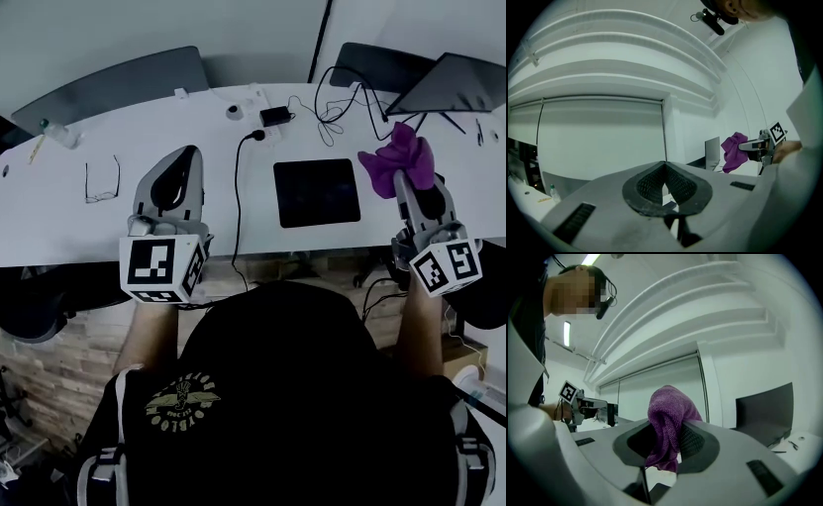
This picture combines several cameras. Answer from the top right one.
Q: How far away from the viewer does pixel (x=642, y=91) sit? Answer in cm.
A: 75.2 cm
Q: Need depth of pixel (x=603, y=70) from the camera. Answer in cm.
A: 52.4 cm
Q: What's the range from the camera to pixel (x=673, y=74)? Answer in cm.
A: 79.9 cm
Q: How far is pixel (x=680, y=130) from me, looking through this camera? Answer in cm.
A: 77.8 cm
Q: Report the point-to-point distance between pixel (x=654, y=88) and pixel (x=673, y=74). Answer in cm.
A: 30.9 cm
